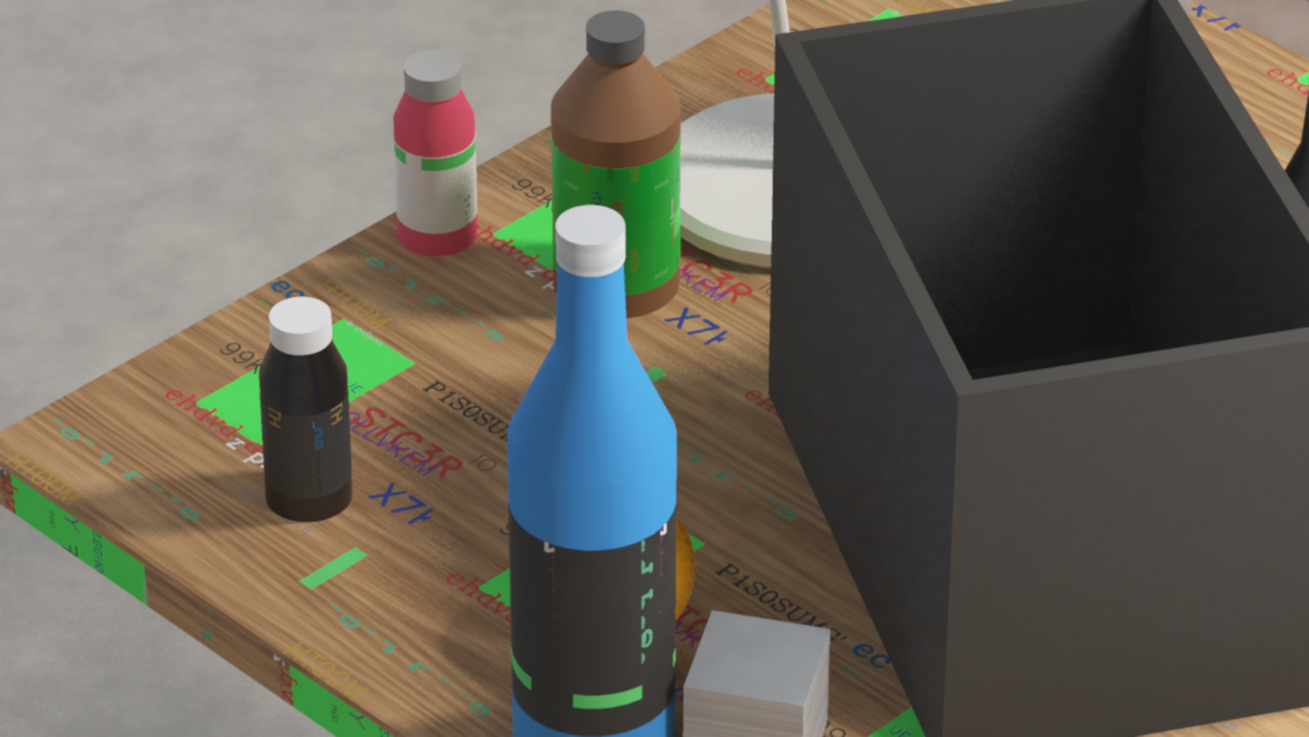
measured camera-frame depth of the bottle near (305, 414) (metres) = 2.50
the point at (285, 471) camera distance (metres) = 2.52
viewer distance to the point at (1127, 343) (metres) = 2.65
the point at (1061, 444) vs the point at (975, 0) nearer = point at (1061, 444)
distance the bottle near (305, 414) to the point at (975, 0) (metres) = 0.60
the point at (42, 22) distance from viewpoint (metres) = 4.26
